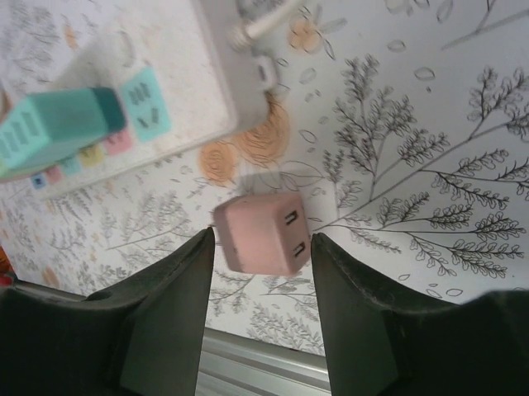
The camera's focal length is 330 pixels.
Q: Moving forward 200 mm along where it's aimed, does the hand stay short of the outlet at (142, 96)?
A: Nope.
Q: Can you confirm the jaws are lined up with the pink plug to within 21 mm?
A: Yep.
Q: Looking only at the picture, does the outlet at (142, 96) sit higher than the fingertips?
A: Yep.
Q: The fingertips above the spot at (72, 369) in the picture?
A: Yep.
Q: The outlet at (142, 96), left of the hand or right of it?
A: Left.
